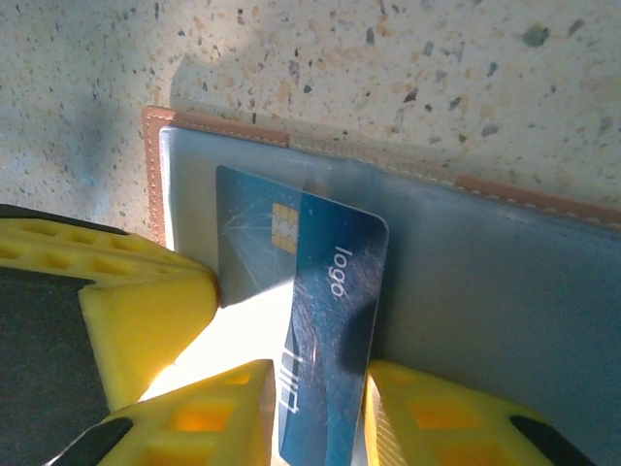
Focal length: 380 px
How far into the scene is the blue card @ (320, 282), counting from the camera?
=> about 8.7 centimeters
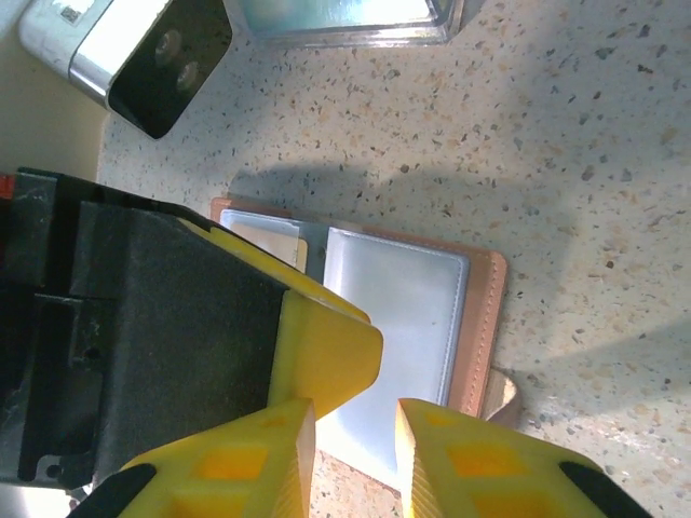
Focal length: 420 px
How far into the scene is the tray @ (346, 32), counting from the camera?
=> about 17.1 centimeters
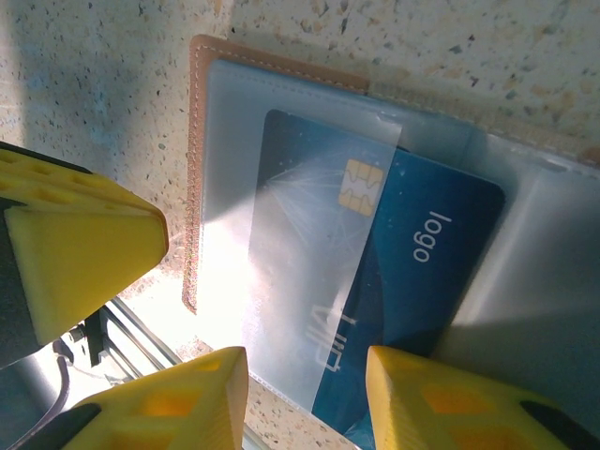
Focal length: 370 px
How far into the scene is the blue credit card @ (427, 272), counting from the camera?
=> about 7.7 centimeters
